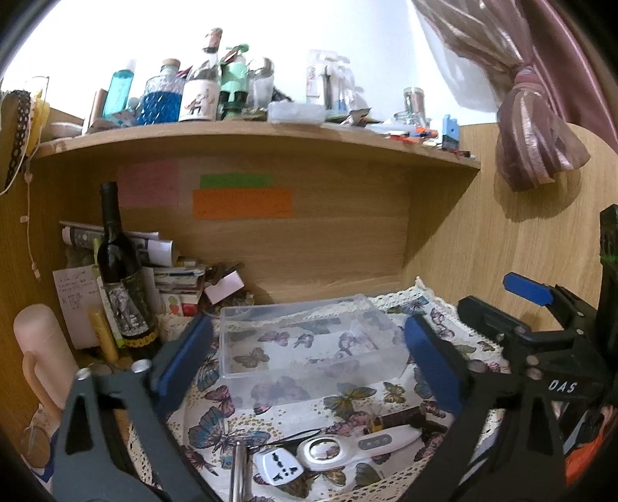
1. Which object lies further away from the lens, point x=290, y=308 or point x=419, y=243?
point x=419, y=243
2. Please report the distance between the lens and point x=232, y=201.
45.4 centimeters
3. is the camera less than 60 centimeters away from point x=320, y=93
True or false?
true
